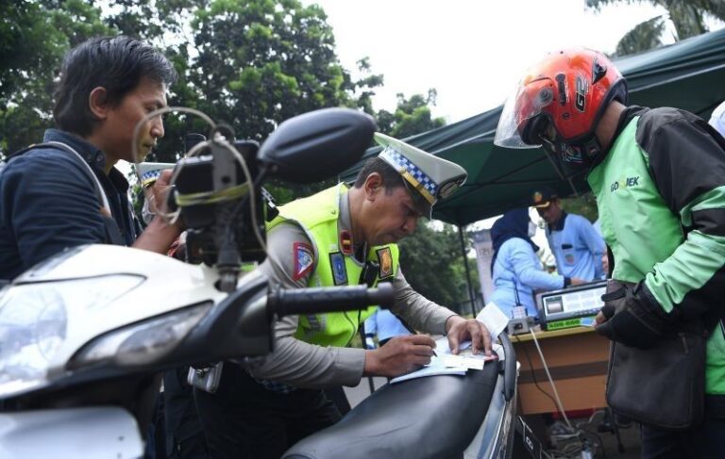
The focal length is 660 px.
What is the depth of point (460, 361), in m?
2.01
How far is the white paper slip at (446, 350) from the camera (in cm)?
223.2
